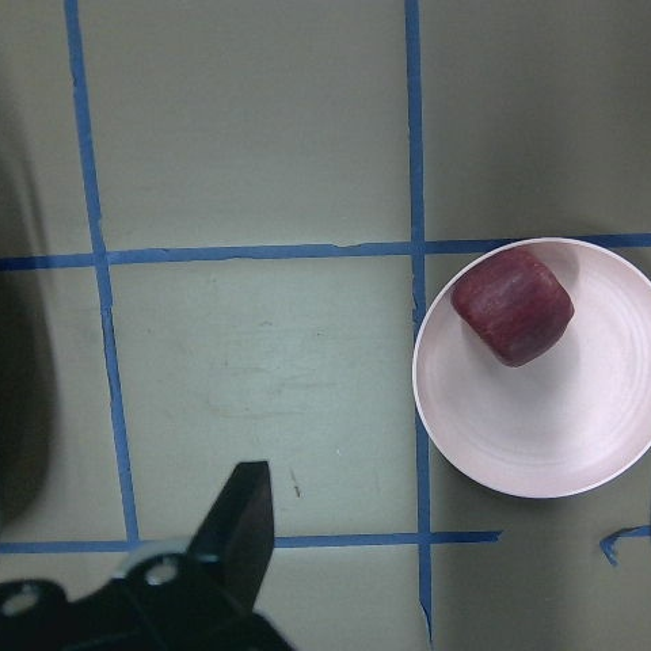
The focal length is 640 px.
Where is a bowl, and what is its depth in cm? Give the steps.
Position in the image: (554, 426)
Endpoints: (546, 238), (546, 497)
Size in pixels = 497 - 238 = 259 px
Physical size: about 19.8 cm
Distance from the camera = focal length * physical size / size in pixels = 640 * 19.8 / 259 = 48.9 cm
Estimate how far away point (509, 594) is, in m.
0.53
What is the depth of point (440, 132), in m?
0.46
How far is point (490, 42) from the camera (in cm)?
44.7
